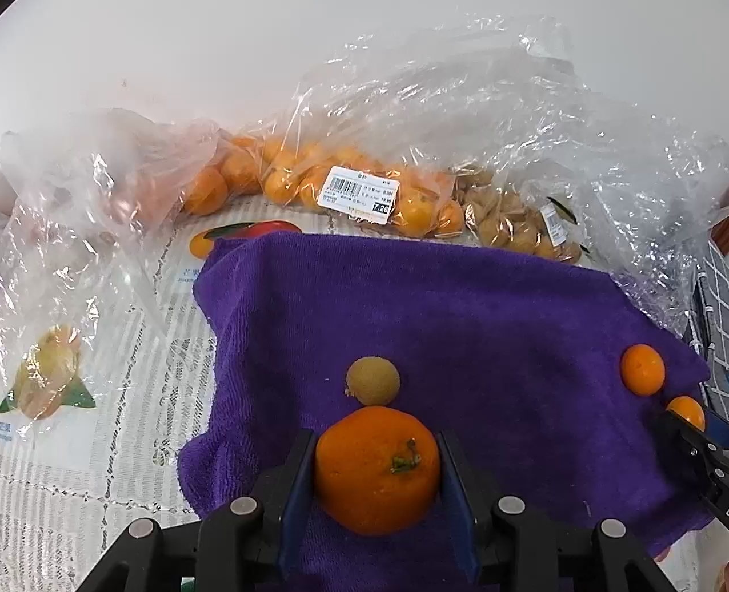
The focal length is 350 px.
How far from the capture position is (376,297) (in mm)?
214

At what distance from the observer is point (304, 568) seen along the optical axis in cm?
11.2

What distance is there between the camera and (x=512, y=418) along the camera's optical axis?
0.582ft

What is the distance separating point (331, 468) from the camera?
9.3 centimetres

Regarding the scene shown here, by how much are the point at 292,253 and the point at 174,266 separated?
0.09 meters

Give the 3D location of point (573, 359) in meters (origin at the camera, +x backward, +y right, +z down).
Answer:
(-0.215, 0.149, 0.041)

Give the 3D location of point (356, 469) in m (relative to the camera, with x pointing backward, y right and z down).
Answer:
(-0.091, -0.003, 0.049)

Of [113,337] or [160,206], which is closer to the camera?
[113,337]

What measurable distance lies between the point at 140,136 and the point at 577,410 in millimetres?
356

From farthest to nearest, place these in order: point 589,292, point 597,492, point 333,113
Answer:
1. point 333,113
2. point 589,292
3. point 597,492

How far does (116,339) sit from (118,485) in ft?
0.29

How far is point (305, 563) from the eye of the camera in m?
0.11

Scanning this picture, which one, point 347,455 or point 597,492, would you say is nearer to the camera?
point 347,455

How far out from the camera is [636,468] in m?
0.16

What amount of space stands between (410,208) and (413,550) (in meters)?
0.23

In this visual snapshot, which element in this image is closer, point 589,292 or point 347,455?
point 347,455

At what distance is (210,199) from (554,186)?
279 millimetres

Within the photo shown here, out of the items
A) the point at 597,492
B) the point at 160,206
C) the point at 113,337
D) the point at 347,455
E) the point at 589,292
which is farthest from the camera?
the point at 589,292

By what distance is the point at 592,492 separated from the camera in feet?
0.49

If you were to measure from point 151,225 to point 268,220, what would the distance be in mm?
95

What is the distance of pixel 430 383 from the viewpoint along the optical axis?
18.5 centimetres

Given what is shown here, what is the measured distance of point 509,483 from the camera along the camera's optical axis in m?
0.15

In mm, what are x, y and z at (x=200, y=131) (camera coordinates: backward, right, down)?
(-255, -140, -147)
